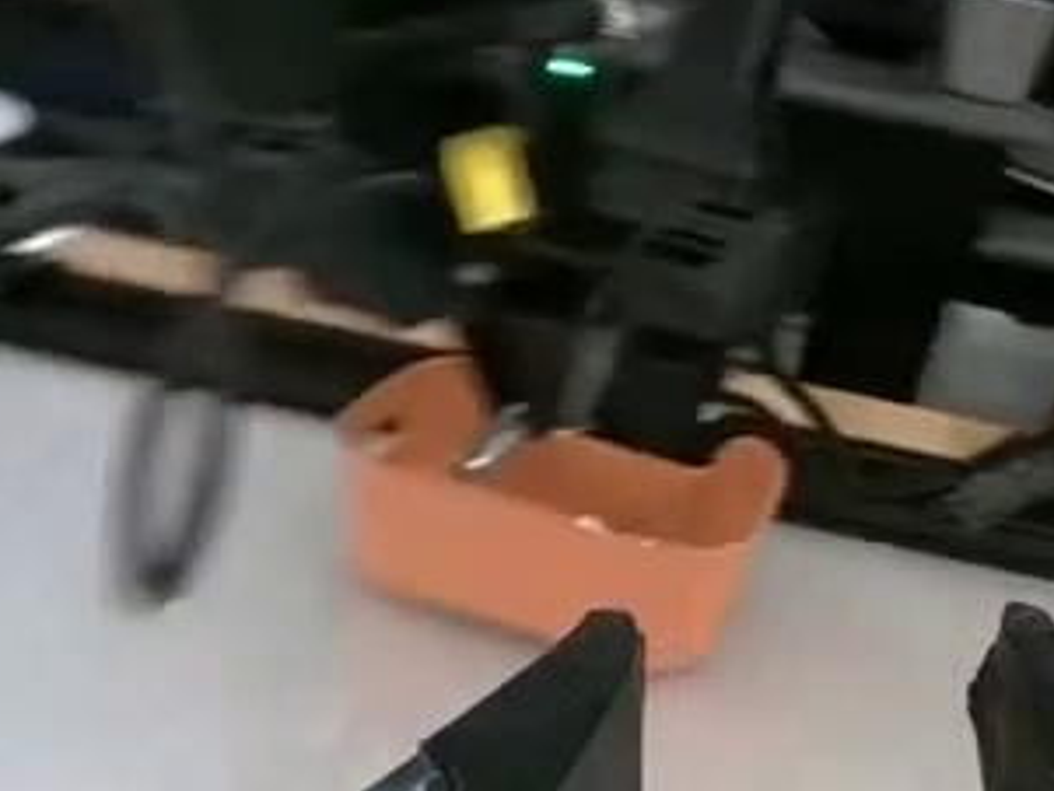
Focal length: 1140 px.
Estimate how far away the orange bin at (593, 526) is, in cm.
40.5
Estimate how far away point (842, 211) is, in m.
0.848
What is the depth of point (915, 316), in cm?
88.7
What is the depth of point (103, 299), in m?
0.576
